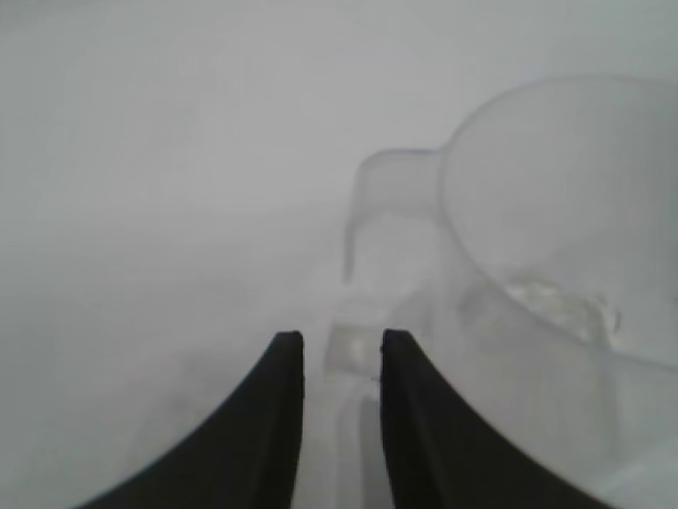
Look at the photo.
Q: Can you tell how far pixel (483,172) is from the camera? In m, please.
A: approx. 0.214 m
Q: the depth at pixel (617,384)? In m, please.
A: approx. 0.166 m
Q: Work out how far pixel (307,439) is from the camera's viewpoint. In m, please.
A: approx. 0.157 m
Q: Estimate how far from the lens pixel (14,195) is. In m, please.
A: approx. 0.216 m
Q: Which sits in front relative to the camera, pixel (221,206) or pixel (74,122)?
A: pixel (221,206)
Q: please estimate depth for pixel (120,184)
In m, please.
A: approx. 0.217 m
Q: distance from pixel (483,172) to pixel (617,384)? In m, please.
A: approx. 0.088 m
